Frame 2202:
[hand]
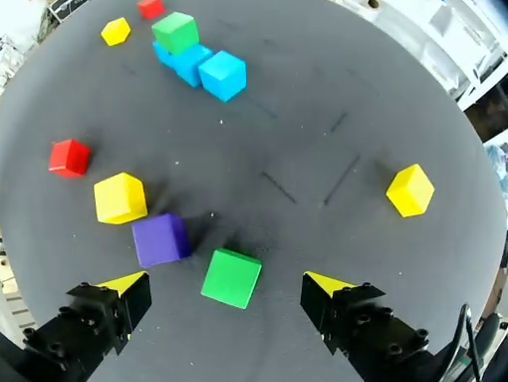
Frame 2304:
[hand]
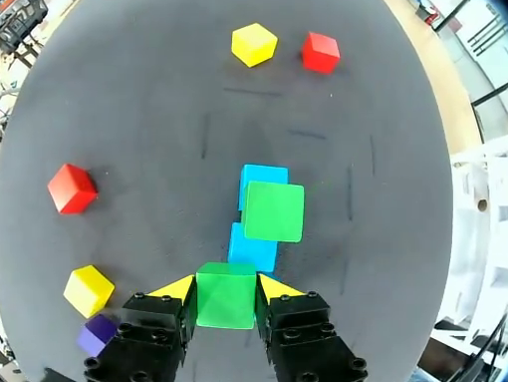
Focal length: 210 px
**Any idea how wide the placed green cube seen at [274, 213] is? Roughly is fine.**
3cm

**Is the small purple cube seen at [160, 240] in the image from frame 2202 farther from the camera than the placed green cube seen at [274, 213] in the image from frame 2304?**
Yes

